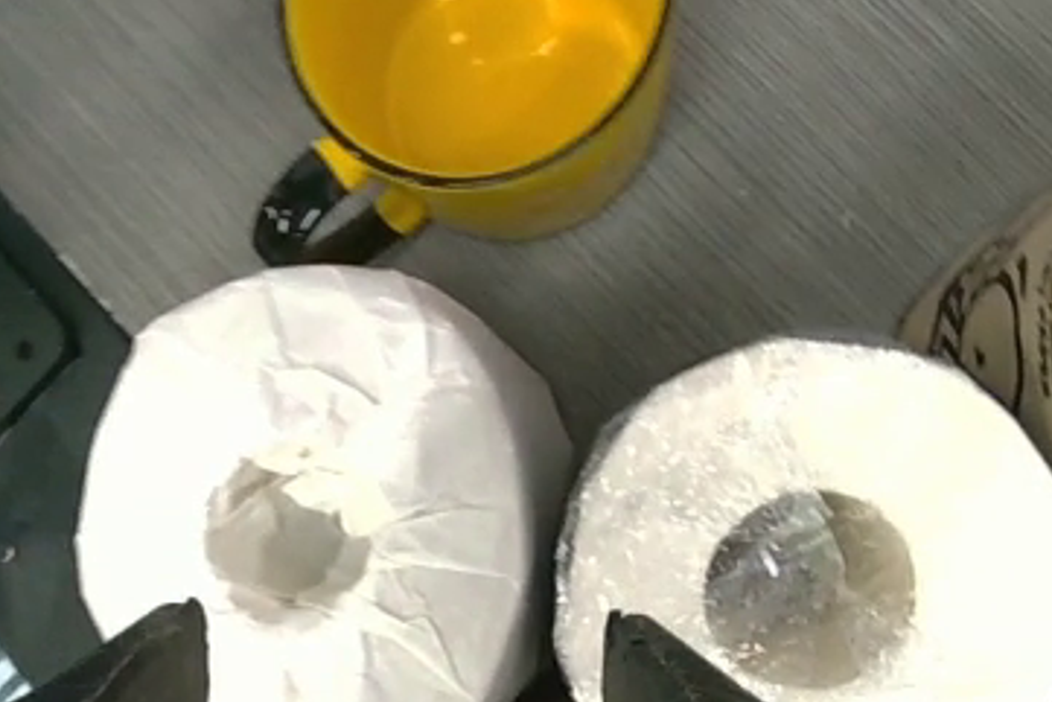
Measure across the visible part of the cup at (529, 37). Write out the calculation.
Real size ≈ 8.3 cm
Opposite edges: (287, 37), (668, 37)
Size in pixels = 668 − 287 = 381 px
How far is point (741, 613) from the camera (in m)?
0.224
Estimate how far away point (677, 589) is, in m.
0.225
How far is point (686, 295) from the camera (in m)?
0.320
